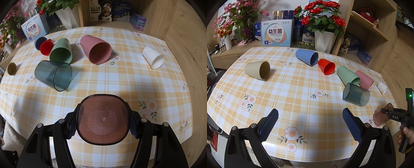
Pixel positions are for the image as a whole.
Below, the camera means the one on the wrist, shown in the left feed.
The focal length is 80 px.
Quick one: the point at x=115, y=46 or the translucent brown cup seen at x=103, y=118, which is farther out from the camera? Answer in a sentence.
It would be the point at x=115, y=46.
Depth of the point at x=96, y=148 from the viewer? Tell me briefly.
13.3 centimetres or so.
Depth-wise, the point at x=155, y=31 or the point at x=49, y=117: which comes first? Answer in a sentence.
I'd say the point at x=49, y=117.
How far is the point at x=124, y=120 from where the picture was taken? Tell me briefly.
8.3 centimetres, roughly.
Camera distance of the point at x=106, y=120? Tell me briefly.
Approximately 8.3 centimetres.
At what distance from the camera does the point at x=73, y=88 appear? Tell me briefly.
19.6 centimetres or so.
